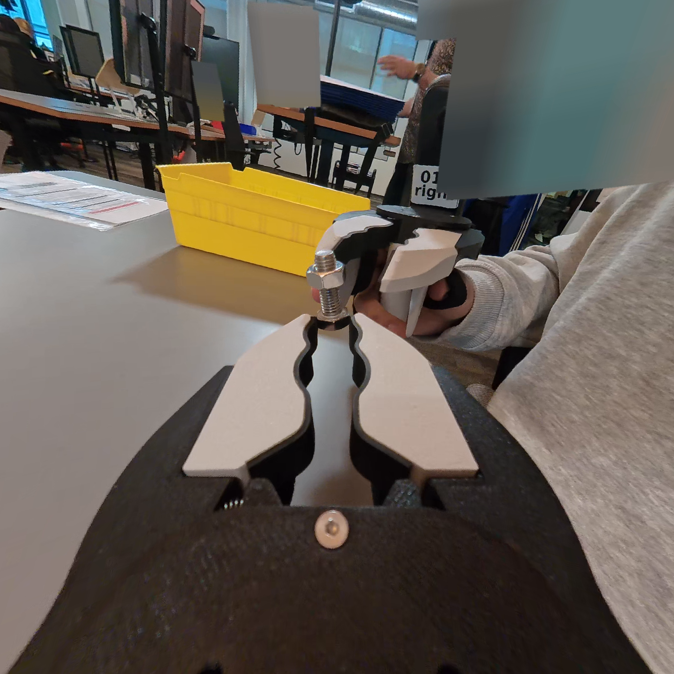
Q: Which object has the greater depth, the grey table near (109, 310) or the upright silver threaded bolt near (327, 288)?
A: the grey table
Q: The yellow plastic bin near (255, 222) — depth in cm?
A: 38.8 centimeters
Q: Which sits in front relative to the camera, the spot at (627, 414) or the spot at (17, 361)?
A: the spot at (627, 414)
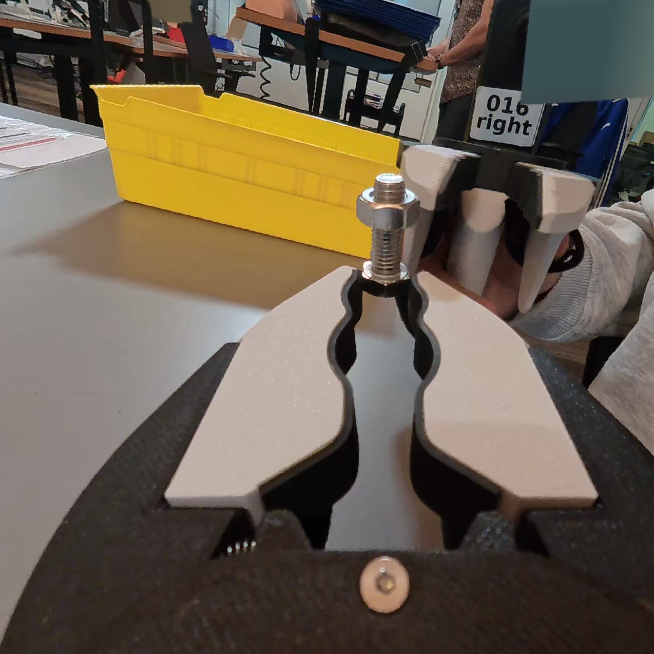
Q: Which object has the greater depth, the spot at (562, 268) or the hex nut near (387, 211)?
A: the spot at (562, 268)
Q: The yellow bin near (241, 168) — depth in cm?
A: 40.3 centimeters
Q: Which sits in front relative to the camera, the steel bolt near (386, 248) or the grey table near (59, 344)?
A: the steel bolt
